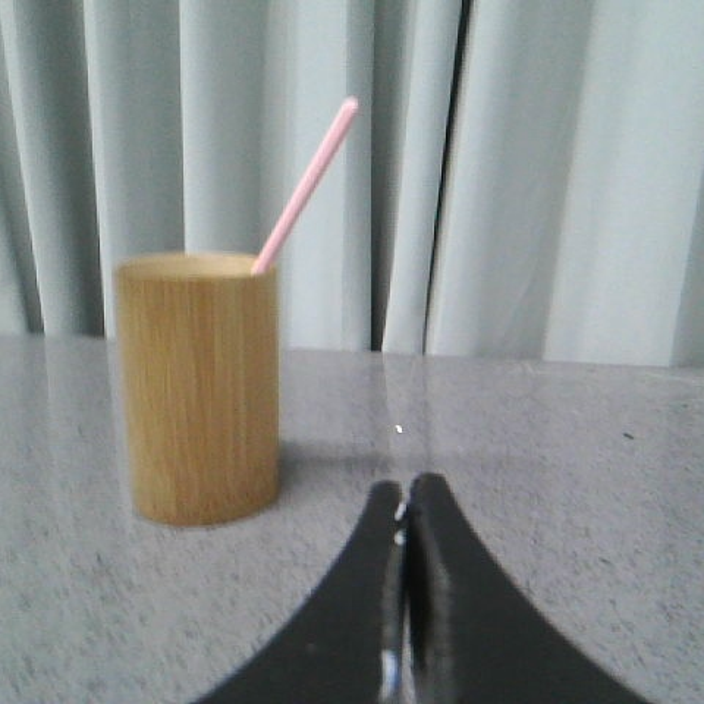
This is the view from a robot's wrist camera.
- I'm about to grab the cup located at column 197, row 316. How wide is it? Use a full sentence.
- Width-wise, the cup located at column 197, row 316 comes in at 76 mm.
- How far into the scene is the cup located at column 197, row 316, counting from the camera? Use a full sentence.
- The cup located at column 197, row 316 sits 343 mm from the camera.
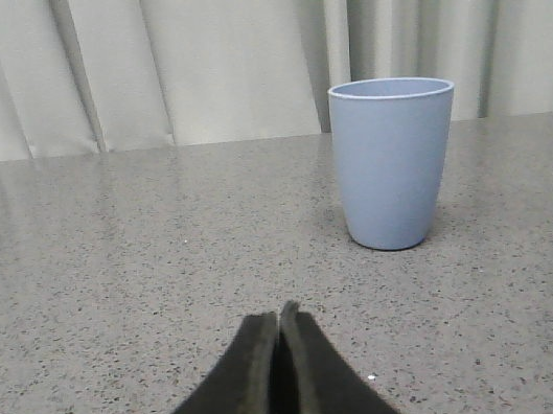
- How far into the scene is the cup located at column 391, row 122, counting from the camera? Use a full sentence.
- The cup located at column 391, row 122 sits 301 mm from the camera.
